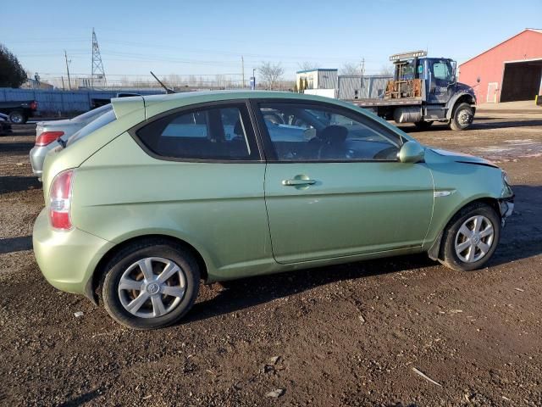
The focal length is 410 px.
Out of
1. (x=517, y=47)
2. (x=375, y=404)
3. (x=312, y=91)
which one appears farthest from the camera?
(x=517, y=47)

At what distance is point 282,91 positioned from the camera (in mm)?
3555

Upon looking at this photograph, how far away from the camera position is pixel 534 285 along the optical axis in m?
3.72

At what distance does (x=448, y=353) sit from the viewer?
2771 millimetres

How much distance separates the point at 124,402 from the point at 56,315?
4.21 ft

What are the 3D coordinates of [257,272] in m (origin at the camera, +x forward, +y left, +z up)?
(3.29, 0.10, -0.55)

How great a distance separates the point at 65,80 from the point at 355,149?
231 ft

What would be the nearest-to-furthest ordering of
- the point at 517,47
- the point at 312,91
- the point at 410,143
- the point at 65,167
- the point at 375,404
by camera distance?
1. the point at 375,404
2. the point at 65,167
3. the point at 410,143
4. the point at 312,91
5. the point at 517,47

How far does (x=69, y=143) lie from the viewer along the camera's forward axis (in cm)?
321

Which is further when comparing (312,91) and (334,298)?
(312,91)

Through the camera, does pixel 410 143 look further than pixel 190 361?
Yes

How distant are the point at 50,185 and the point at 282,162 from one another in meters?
1.66

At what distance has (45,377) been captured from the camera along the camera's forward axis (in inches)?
101

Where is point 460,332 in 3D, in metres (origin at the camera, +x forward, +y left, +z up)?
(3.00, -1.37, -0.94)

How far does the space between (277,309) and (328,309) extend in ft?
1.34

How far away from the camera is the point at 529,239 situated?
4805 millimetres

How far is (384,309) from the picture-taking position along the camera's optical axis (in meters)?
3.33

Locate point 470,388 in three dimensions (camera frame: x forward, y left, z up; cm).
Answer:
(244, -117, -109)

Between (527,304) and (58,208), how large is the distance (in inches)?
144

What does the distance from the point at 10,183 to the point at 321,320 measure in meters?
7.05

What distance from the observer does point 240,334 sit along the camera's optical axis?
301cm

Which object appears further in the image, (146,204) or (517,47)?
(517,47)

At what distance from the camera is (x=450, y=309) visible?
10.9ft
